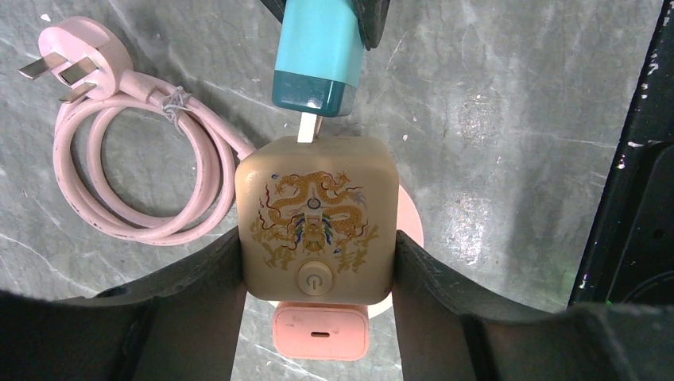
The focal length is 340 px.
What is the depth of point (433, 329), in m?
0.083
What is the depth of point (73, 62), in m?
0.161
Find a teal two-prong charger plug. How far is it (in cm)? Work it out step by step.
Location: (319, 55)
Opposite edges: (278, 49), (362, 62)
Size in the image = √((362 − 278)² + (62 − 49)²) = 85 px
Actual size ≈ 3.0 cm
Distance = focal length × actual size / size in the image = 340 × 3.0 / 85 = 12.0 cm
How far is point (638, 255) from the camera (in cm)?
19.5
